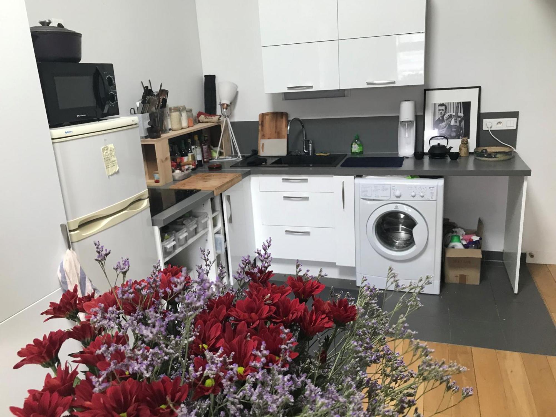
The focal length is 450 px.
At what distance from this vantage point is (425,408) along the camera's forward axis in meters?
2.08

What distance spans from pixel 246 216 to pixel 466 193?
5.63 feet

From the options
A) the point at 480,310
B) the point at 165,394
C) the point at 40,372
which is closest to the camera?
the point at 165,394

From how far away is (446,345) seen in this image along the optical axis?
2557 mm

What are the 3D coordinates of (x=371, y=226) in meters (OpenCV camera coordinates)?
(0.65, 0.13, 3.09)

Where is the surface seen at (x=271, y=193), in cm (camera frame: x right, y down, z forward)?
(-5, -11, 332)

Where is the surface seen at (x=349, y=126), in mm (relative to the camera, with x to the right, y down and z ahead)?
(578, -663, 3623)

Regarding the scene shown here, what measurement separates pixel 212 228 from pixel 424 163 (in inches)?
60.6

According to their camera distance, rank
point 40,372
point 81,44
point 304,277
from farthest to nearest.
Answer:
point 81,44 > point 40,372 > point 304,277

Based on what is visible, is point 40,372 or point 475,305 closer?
point 40,372

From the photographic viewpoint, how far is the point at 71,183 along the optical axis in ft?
5.53

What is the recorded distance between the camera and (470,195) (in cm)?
346

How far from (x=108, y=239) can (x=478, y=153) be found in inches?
98.7

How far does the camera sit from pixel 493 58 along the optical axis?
3.20 m

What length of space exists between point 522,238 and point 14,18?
3.51m

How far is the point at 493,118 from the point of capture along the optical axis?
3.29 meters

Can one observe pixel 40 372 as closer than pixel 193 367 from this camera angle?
No

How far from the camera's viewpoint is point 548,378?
2.25 metres

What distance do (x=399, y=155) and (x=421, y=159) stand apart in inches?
8.0

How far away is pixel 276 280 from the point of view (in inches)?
138

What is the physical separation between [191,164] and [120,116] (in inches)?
32.7

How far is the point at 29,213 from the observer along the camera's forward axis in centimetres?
151

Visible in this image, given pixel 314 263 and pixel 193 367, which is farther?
pixel 314 263
